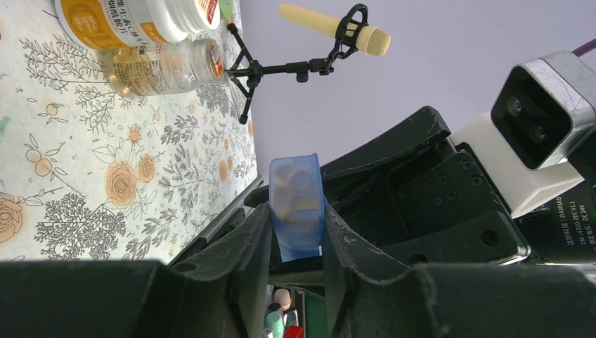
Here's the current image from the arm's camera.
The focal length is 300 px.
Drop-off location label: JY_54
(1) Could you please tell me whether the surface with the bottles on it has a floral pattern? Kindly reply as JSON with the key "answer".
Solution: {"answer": "yes"}
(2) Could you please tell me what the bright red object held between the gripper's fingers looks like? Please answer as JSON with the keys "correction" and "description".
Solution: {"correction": "The object held between the fingers is blue, not red.", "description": "It is a small, translucent blue object."}
(3) Can you estimate how long the thing near <296, 187> is, in m?
Solution: About 0.050m
(4) The thing near <296, 187>: how wide, in m?
Solution: About 0.023m
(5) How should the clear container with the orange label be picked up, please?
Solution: Please grip it gently around its sides, so that it doesn't get crushed or roll away.
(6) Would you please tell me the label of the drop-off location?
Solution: The drop-off location is labelled JY_54.
